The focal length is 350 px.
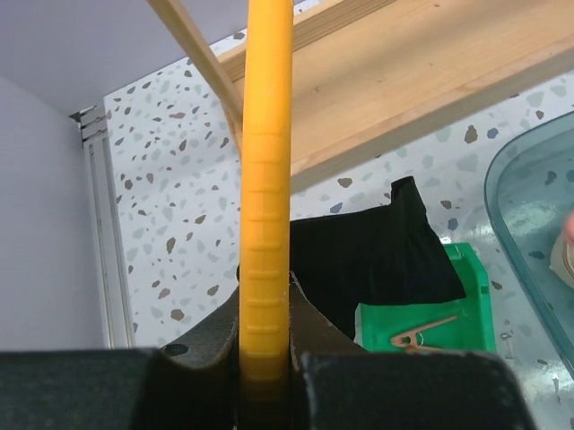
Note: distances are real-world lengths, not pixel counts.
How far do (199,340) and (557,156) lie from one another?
1.610ft

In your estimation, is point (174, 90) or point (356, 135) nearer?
point (356, 135)

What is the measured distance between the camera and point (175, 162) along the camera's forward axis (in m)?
0.559

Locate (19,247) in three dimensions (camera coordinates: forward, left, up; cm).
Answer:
(47.2, 37.4, -4.1)

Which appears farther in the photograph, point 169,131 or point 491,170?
point 169,131

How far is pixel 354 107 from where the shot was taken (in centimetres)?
49.8

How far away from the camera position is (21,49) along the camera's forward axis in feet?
1.716

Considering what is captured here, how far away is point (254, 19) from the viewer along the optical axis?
7.8 centimetres

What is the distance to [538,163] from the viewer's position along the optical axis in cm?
42.1

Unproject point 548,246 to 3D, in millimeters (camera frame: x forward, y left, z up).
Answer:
(394, -292, -33)

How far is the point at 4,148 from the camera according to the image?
50.6 cm

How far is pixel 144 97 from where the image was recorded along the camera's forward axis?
2.021ft

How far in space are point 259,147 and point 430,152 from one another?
0.432 meters

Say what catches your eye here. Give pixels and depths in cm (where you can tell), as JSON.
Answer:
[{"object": "bin", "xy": [457, 313], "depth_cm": 38.9}, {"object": "black underwear", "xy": [378, 256]}]

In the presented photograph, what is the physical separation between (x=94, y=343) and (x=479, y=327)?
525 millimetres

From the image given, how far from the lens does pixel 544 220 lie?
0.402 metres

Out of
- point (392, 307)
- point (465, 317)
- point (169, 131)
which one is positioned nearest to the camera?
point (465, 317)

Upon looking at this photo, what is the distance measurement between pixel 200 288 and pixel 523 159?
0.419m
